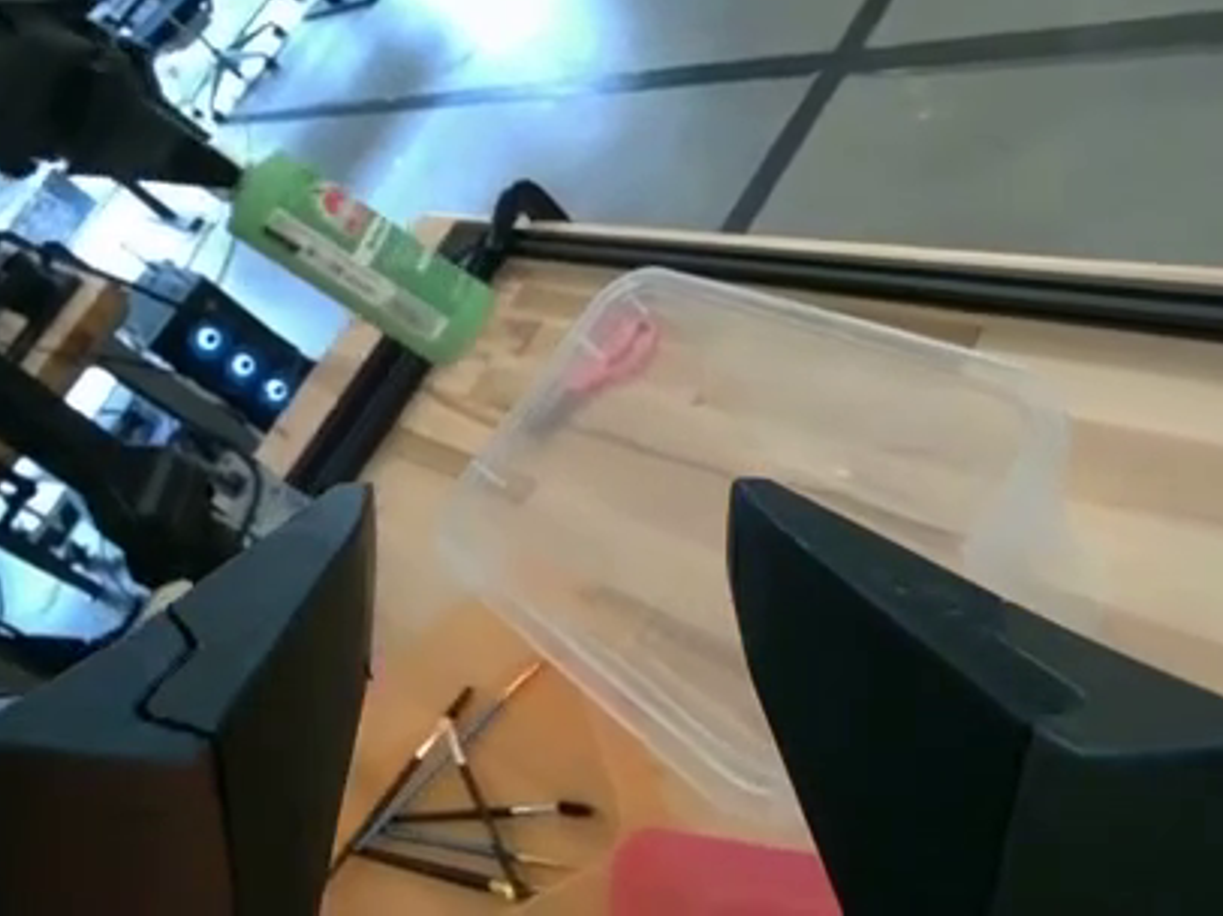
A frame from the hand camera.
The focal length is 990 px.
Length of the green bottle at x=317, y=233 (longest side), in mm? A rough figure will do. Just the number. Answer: 139
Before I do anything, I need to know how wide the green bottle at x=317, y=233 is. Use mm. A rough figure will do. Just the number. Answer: 47
